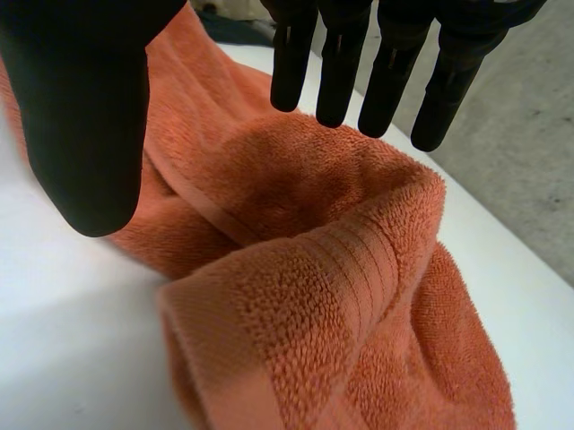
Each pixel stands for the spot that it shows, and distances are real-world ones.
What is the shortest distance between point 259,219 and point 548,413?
27.5 cm

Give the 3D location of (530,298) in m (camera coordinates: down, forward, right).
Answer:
(0.103, 0.417, 0.294)

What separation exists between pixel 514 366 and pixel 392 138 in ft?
1.308

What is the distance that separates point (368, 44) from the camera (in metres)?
0.689

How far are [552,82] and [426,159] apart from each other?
0.203 metres

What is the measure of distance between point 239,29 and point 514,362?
0.530 m

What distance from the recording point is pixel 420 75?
63.7 cm

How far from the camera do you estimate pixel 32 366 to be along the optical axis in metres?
0.145

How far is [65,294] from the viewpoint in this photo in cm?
16.5

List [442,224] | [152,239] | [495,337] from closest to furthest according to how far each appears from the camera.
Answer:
[152,239] < [495,337] < [442,224]

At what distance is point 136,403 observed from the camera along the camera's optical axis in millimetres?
151

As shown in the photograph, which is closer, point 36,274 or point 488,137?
point 36,274

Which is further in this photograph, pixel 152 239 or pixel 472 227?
pixel 472 227

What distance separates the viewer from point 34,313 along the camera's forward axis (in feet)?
0.512

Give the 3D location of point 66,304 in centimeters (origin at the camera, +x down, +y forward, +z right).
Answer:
(4.3, 16.3, -10.1)

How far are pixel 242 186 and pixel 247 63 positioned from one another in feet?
1.044

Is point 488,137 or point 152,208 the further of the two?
point 488,137

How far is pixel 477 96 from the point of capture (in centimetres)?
58.0

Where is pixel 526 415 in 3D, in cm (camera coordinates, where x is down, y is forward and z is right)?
(15.3, 26.3, 18.3)

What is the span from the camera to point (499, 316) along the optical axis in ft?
1.153

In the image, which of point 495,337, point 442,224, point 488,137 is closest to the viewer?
point 495,337

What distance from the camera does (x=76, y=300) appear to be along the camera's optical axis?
0.166 metres

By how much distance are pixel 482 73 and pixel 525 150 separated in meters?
0.142
